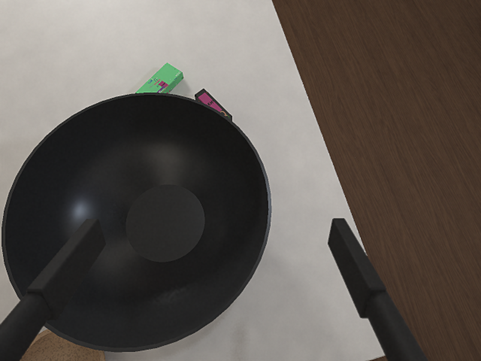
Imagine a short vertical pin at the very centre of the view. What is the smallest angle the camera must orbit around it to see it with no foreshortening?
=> 71°
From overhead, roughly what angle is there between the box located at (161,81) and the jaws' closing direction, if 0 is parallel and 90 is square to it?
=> 54°
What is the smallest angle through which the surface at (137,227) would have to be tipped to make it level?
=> 0°
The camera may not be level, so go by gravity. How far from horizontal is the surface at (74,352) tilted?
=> 0°
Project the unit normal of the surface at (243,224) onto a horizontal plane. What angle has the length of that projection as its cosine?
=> 40°
